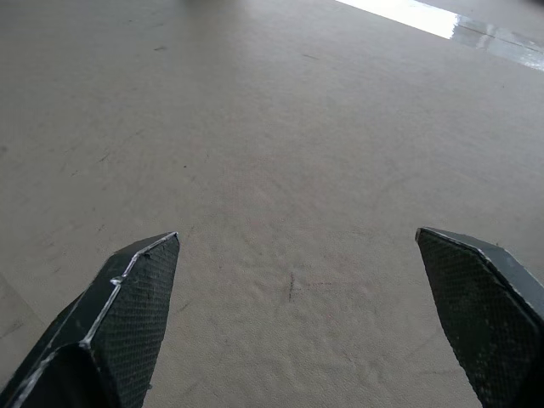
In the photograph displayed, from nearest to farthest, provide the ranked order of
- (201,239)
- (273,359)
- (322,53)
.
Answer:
(273,359), (201,239), (322,53)

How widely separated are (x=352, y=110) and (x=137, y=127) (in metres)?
0.122

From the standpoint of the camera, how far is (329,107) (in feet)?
0.646

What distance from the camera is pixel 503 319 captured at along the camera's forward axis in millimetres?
64

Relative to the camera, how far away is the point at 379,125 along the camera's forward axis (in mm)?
189

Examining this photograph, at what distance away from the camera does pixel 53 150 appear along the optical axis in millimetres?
167

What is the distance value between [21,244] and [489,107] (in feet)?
0.844

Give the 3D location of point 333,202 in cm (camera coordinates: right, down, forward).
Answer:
(3.0, -0.1, 15.3)

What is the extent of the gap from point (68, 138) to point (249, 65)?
0.119 m

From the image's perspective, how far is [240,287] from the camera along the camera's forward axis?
126 millimetres

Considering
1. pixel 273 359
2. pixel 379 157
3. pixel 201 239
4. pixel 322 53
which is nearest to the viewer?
pixel 273 359

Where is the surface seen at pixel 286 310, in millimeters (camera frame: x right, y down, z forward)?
(7, 38, 121)

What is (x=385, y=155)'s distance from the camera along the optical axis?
17.4 centimetres

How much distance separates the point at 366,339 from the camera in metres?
0.115

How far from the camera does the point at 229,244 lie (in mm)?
138

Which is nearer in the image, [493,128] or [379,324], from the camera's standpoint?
[379,324]

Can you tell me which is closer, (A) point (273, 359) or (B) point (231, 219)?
(A) point (273, 359)

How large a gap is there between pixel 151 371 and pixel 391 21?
301mm

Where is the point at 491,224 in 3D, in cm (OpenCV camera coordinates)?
(10.0, 0.8, 14.8)

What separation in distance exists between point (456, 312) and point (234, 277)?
0.248ft

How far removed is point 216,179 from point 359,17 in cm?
20.7

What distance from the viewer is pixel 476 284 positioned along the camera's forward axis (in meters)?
0.072
